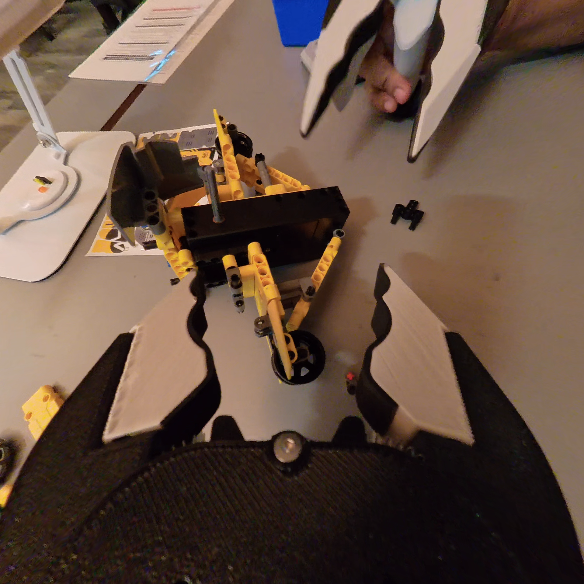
the dark grey scoop located at (142, 183)/point (167, 206) farther from lens = point (167, 206)
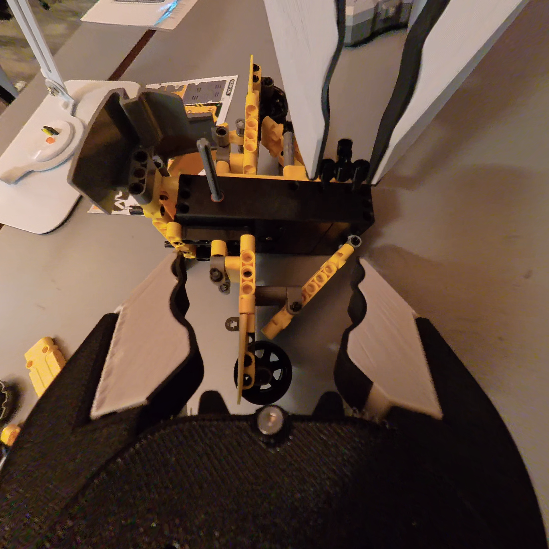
point (491, 83)/point (441, 90) farther from lens = point (491, 83)
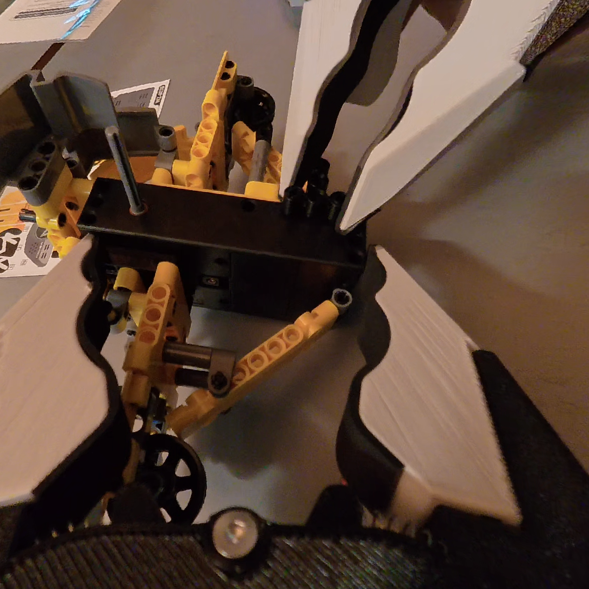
point (203, 430)/the thin grey stick located at (124, 171) farther from lens = point (203, 430)
